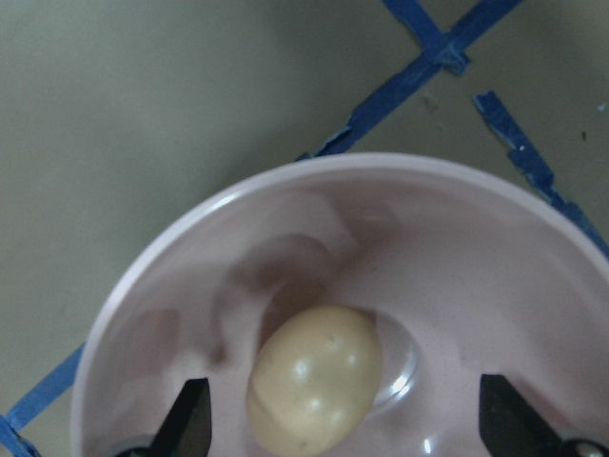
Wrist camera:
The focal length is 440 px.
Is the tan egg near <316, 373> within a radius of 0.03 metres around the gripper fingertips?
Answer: yes
